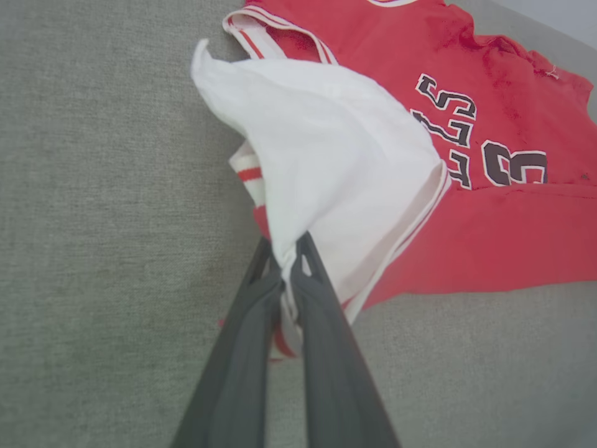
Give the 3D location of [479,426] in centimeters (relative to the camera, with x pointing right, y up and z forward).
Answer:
(12.2, -13.7, 20.3)

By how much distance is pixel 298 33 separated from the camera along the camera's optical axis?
20.3cm

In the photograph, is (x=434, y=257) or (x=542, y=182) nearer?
(x=434, y=257)

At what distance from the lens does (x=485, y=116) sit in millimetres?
261

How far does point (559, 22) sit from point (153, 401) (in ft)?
2.95

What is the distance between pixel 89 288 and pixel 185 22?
170 millimetres

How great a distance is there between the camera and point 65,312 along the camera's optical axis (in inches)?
5.30

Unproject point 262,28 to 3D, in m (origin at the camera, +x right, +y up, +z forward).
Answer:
(-0.024, 0.130, 0.198)

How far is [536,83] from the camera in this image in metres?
0.30

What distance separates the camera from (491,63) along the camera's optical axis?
0.925 ft

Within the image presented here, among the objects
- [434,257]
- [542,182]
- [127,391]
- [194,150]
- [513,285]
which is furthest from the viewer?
[542,182]

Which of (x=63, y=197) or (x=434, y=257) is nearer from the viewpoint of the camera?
(x=63, y=197)

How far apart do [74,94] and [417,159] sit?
0.19 meters

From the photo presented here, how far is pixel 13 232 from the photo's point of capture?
0.13m

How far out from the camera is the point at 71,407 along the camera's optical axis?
0.423ft

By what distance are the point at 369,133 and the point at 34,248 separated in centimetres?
16.6

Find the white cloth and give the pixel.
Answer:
(327, 162)

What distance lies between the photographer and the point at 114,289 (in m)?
0.14
